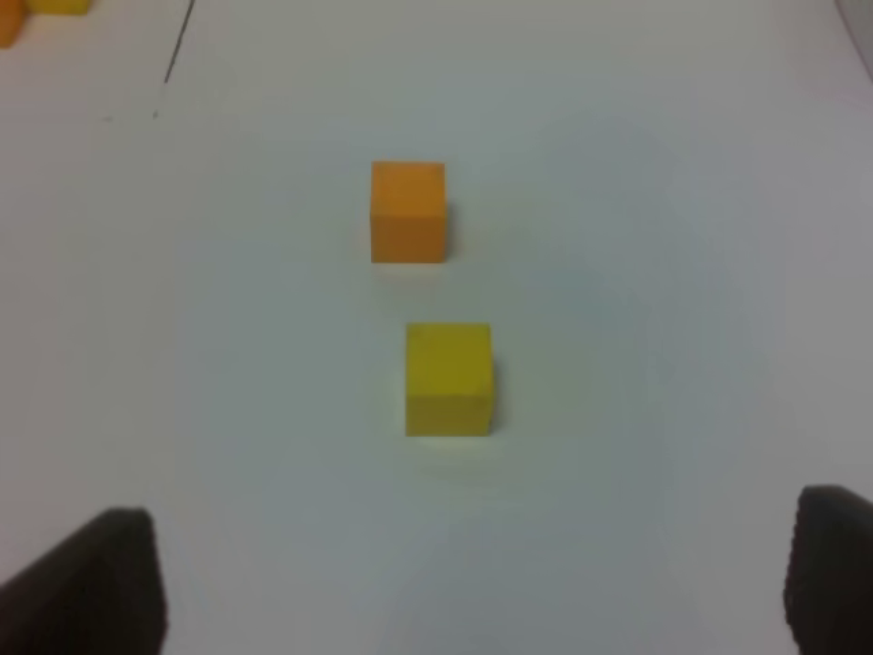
closer to gripper tips (the orange block at (x=407, y=201), the yellow cube at (x=450, y=369)): the yellow cube
